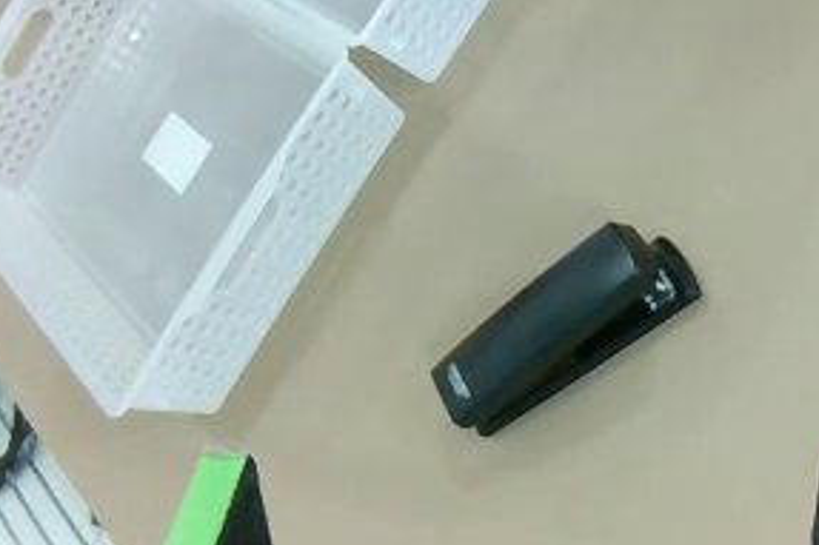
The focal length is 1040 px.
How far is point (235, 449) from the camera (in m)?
0.522
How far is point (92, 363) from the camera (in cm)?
50.4
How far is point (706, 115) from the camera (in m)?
0.470
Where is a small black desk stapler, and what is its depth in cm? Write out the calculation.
Position in the image: (617, 283)
Edge pixels: (444, 400), (674, 247)
Size in pixels = √((674 - 444)² + (400 - 247)²) = 276 px
Real size ≈ 11.9 cm
Depth = focal length · real size / size in pixels = 1040 · 11.9 / 276 = 44.8 cm
